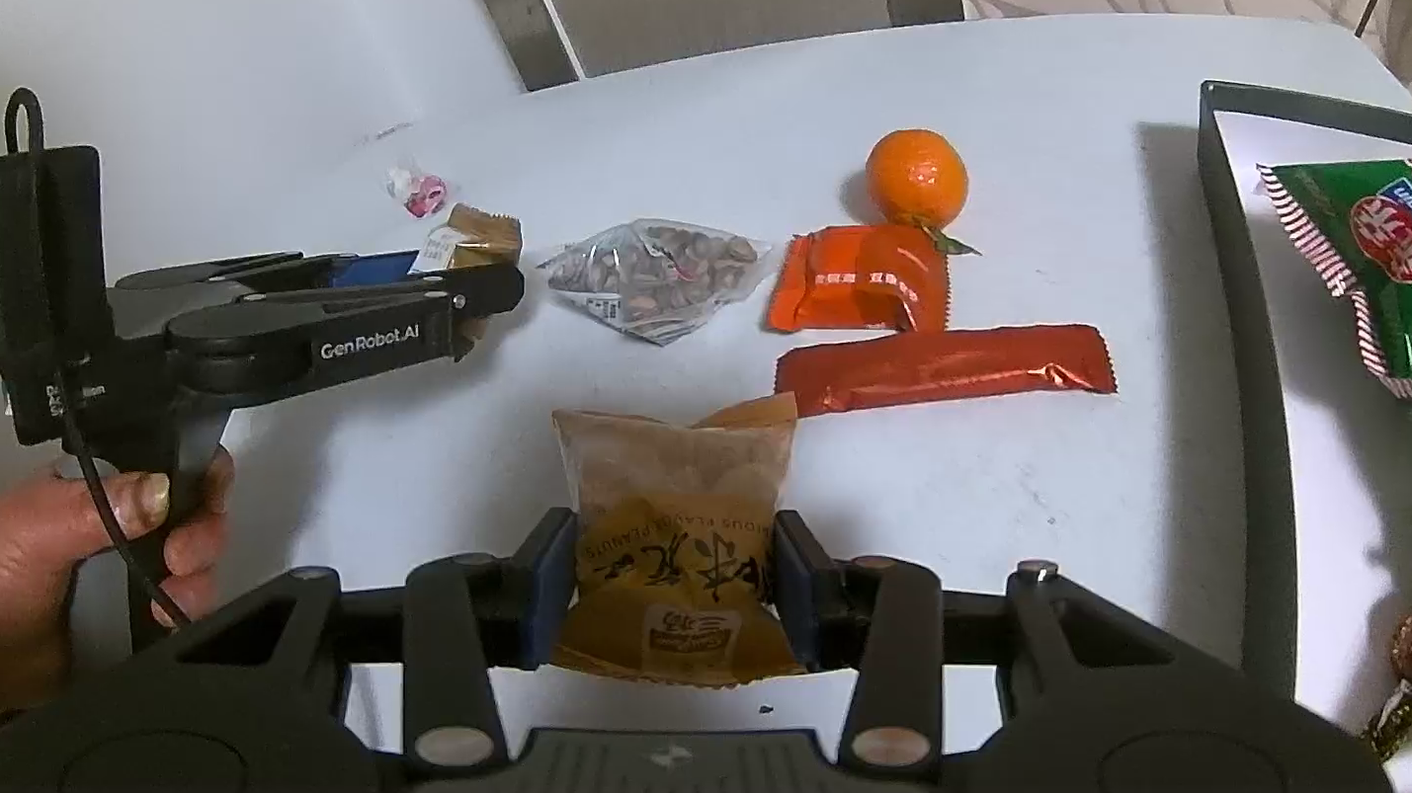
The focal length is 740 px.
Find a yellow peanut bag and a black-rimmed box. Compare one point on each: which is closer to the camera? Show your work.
Yellow peanut bag: at (676, 515), depth ≈ 13.3 cm
Black-rimmed box: at (1253, 287), depth ≈ 18.4 cm
Depths: 13.3 < 18.4
Closer: yellow peanut bag
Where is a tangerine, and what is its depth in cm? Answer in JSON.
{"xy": [916, 178], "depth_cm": 27.4}
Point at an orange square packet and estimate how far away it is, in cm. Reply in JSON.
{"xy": [860, 292], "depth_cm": 26.5}
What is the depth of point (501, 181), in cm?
45.9
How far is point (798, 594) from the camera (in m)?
0.107
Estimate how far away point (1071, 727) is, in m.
0.054
